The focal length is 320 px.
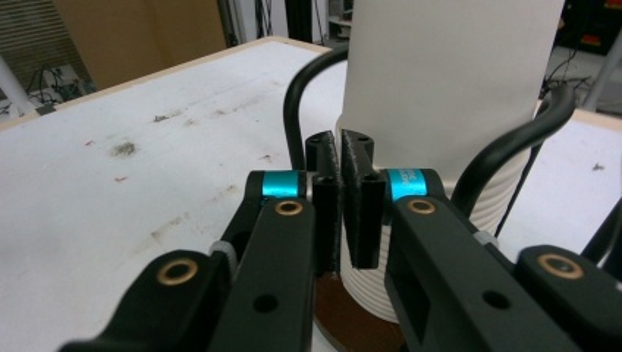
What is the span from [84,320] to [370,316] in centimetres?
16.8

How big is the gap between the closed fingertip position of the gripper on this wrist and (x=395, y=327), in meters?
0.093

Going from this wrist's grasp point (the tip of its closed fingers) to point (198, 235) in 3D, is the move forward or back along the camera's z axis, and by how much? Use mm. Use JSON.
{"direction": "forward", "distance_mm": 123}

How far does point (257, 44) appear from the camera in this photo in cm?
60.8

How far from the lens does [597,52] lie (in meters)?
1.964

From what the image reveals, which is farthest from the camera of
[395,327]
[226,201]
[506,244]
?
[226,201]

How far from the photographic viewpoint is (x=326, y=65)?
0.436ft

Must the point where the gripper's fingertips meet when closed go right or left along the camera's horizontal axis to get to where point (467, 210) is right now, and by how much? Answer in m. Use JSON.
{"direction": "right", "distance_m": 0.032}

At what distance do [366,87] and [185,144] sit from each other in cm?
27.4

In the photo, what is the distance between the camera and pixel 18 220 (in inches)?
10.32

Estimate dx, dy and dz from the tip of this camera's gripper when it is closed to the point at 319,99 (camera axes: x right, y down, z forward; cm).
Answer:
(0.1, -10.3, 28.9)

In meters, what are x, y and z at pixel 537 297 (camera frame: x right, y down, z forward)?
(0.039, 0.021, 0.054)

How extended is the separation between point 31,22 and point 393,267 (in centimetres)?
245.5

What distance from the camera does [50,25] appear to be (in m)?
1.797

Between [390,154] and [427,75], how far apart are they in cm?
2.5

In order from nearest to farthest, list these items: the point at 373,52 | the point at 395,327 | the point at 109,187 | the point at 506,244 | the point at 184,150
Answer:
the point at 373,52
the point at 395,327
the point at 506,244
the point at 109,187
the point at 184,150

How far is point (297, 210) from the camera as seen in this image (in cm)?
7.2

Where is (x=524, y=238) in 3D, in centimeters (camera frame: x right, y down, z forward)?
(14.4, 4.3, 21.4)

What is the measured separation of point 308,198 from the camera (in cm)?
8.5

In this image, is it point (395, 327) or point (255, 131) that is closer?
point (395, 327)

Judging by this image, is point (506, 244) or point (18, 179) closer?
point (506, 244)

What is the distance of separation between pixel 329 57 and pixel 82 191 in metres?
0.270

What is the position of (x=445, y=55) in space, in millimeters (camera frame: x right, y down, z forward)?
(36, -33, 86)

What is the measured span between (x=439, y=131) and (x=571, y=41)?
2837mm

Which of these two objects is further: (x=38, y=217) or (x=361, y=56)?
(x=38, y=217)

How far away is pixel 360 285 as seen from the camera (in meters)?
0.161

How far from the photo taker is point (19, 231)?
0.827 ft
